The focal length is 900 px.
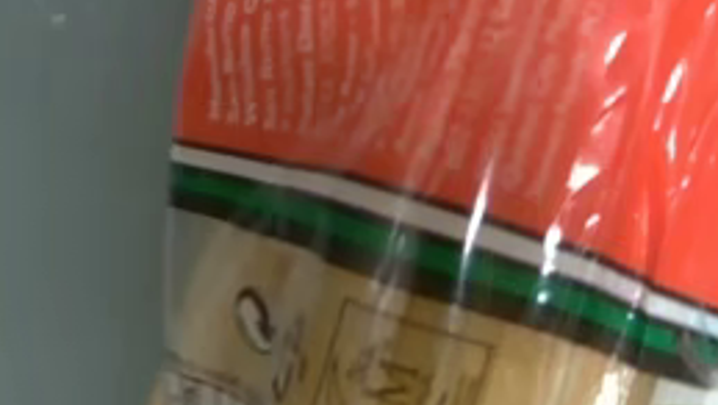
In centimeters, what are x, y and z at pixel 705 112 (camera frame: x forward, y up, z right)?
(6.5, 0.7, 2.6)

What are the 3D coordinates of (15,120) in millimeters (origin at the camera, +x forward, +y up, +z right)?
(112, 9, -40)

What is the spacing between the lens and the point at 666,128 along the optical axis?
6.5 centimetres

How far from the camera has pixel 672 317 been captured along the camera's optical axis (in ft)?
0.218

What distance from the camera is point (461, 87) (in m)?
0.067

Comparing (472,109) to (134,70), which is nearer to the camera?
(472,109)

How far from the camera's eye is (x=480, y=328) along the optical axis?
0.066 meters

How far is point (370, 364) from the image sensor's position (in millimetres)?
68

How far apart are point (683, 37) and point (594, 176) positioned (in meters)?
0.012

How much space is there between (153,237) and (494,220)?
55 mm

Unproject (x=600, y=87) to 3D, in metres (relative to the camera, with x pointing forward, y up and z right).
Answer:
(0.064, 0.008, 0.017)

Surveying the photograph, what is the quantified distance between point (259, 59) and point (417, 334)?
26 mm

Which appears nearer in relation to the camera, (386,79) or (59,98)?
(386,79)

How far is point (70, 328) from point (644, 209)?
0.074 meters

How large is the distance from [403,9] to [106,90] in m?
0.052

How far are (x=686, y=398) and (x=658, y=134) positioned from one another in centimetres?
2.1

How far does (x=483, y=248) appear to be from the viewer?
0.216ft

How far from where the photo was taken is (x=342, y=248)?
70 millimetres

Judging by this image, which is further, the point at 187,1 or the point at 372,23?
the point at 187,1

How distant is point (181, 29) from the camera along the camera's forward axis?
0.108 metres

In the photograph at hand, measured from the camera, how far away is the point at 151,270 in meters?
0.109
